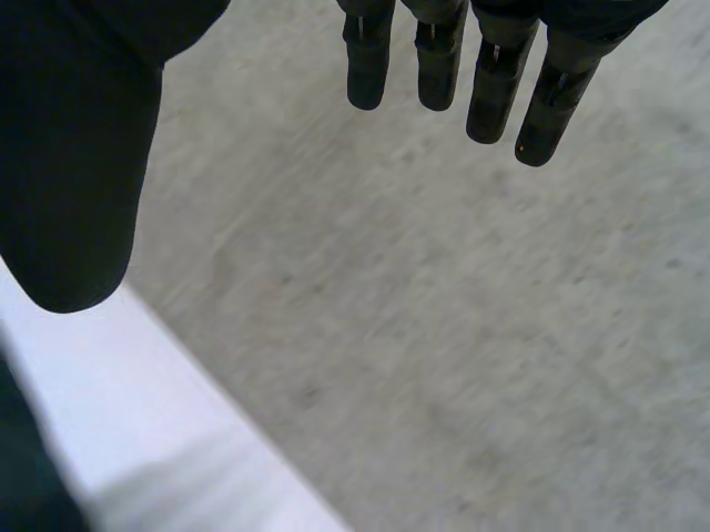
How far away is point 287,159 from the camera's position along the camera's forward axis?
1.774ft

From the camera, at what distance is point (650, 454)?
43.6 cm

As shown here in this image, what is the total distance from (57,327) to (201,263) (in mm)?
175

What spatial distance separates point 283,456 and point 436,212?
33.0 cm

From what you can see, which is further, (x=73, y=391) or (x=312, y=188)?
(x=312, y=188)

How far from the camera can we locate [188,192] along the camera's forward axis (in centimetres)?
56.0

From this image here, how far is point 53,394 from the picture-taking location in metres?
0.339

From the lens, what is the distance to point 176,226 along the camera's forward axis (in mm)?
557

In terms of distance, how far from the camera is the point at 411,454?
18.77 inches

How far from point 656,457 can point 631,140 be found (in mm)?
331

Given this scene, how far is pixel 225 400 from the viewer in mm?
508

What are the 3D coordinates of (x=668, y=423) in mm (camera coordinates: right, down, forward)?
(320, 163, 436)

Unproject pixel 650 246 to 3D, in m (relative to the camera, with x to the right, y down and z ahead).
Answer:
(0.316, -0.017, 0.457)

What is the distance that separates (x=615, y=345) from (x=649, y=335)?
0.035 meters

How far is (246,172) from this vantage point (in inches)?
21.60

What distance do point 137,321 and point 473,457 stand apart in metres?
0.408

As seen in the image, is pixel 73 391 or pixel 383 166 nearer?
pixel 73 391

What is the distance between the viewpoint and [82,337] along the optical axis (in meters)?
0.421

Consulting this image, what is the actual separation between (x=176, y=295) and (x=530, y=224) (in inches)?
16.91

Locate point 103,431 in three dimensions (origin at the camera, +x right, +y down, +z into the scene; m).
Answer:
(-0.198, 0.136, 0.347)
